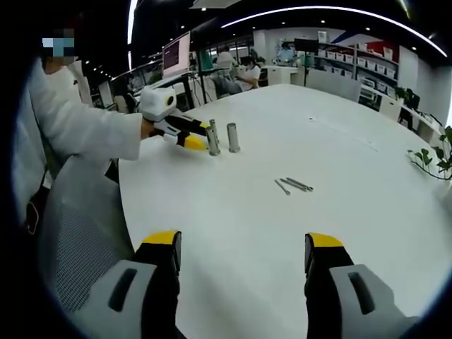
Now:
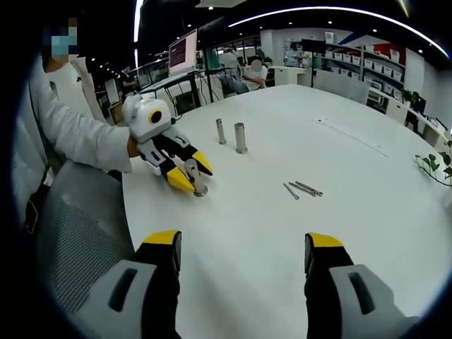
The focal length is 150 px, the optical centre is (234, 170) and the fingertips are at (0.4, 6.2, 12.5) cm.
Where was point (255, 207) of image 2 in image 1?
[248, 204]
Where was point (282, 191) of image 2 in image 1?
[274, 187]
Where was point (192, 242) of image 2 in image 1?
[191, 242]
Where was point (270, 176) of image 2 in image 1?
[263, 174]
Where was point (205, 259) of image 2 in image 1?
[202, 256]
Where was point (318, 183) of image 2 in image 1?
[308, 179]
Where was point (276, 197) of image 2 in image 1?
[268, 194]
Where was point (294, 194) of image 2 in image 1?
[285, 190]
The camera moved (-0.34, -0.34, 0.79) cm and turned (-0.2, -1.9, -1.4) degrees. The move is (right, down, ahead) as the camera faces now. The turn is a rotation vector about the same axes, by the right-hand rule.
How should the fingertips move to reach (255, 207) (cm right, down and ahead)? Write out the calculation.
In image 1: (248, 204)
Lens distortion: small
Corrected for the turn = (248, 204) rotated by (0.2, 1.9, 1.4) degrees = (252, 204)
Disparity in x = 252 - 255 = -3 px, too small to triangulate
Depth by eye ~ 21.9 cm
Right of the camera ~ 3.1 cm
Down from the camera ~ 5.6 cm
Offset = (right, down, depth) - fingertips = (3.1, 5.6, 21.9) - (0.4, 6.2, 12.5) = (2.7, -0.6, 9.4) cm
Between the fingers? no
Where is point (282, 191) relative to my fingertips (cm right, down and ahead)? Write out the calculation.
In image 1: (274, 187)
Lens distortion: small
Corrected for the turn = (274, 187) rotated by (0.2, 1.9, 1.4) degrees = (279, 188)
Disparity in x = 279 - 282 = -3 px, too small to triangulate
Depth by eye ~ 23.6 cm
Right of the camera ~ 7.9 cm
Down from the camera ~ 3.3 cm
Offset = (right, down, depth) - fingertips = (7.9, 3.3, 23.6) - (0.4, 6.2, 12.5) = (7.5, -2.9, 11.1) cm
Between the fingers? no
